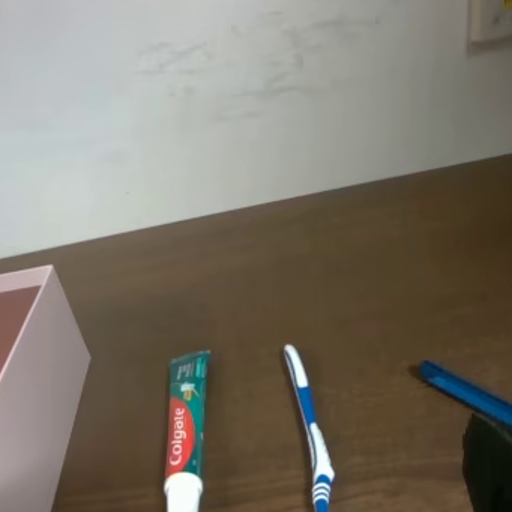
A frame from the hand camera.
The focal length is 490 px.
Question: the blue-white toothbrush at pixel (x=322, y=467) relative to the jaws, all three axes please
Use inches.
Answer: right 3 inches; down 5 inches; forward 5 inches

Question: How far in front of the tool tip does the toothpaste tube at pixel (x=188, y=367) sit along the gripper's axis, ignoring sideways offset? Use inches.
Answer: ~9 inches

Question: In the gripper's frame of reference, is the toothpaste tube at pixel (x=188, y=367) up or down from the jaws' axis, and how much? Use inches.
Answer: down 6 inches

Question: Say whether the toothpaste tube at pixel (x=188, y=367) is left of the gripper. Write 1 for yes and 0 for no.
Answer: 1

